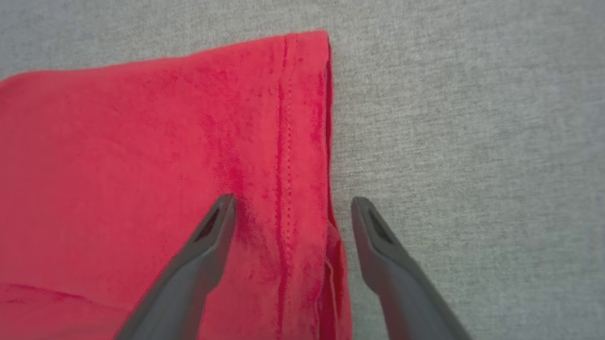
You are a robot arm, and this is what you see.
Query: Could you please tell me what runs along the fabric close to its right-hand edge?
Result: A line of stitching
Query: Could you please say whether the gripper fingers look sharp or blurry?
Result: They look blurry and out of focus.
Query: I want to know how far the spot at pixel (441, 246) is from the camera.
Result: I'd estimate 109 mm.
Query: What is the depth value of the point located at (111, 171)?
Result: It's roughly 124 mm from the lens.
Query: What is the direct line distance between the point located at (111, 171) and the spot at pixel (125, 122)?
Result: 23 mm or so.
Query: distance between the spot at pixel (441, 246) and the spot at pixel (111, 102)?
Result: Straight line: 153 mm.
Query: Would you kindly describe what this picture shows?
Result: A bright piece of folded cloth lies on a plain grey surface, with two dark gripper fingers reaching in from the bottom of the view.
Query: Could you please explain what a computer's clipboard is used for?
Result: It temporarily holds copied or cut content so that it can be pasted elsewhere.
